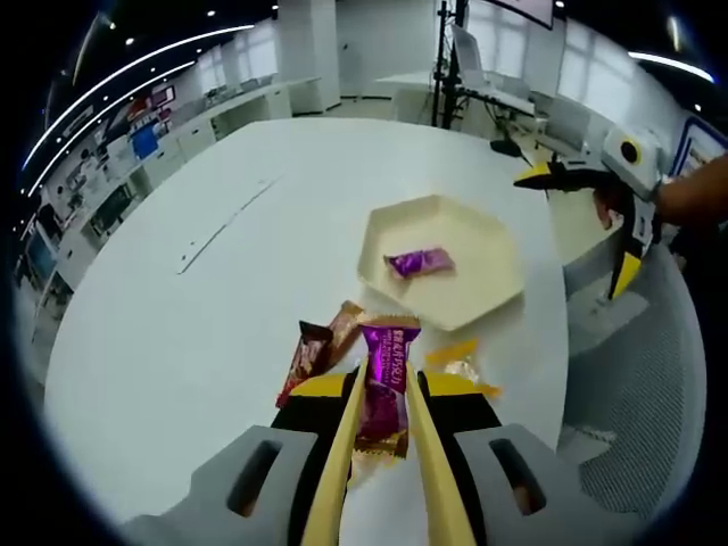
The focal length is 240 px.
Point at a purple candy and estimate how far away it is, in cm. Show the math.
Position in the image: (418, 262)
Edges: (391, 268), (450, 257)
Span in pixels = √((450 − 391)² + (268 − 257)²) = 60 px
Physical span ≈ 7.5 cm
Distance = focal length × physical span ÷ span in pixels = 240 × 7.5 ÷ 60 = 30.0 cm
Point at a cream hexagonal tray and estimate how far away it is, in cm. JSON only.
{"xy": [448, 298], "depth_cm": 27.1}
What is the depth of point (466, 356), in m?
0.22
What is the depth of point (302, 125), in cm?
72.8
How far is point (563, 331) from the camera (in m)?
0.24
